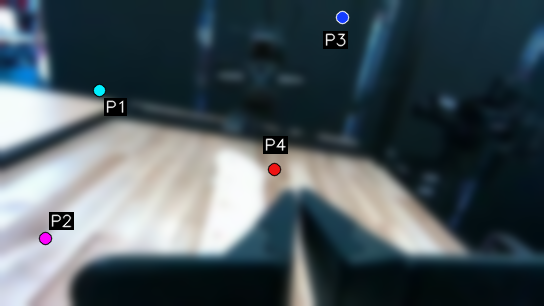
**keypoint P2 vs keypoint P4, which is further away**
keypoint P4

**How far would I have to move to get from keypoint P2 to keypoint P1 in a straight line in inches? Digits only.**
39.2

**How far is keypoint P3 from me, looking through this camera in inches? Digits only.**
40.1

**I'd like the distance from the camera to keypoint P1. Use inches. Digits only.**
43.6

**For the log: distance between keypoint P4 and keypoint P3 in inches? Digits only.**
28.6

